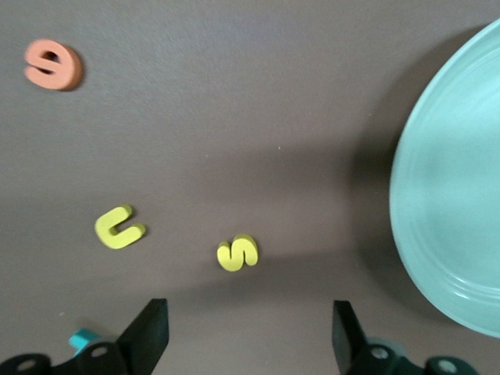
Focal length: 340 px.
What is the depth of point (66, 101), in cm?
19.5
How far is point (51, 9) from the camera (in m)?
0.184
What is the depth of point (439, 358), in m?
0.105
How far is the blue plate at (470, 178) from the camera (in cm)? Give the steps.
Physical span ≈ 16.6 cm
Edges: (470, 41), (470, 327)
Span in the image = 327 - 41 = 286 px
Depth = focal length · physical span / span in the image = 340 · 16.6 / 286 = 19.7 cm
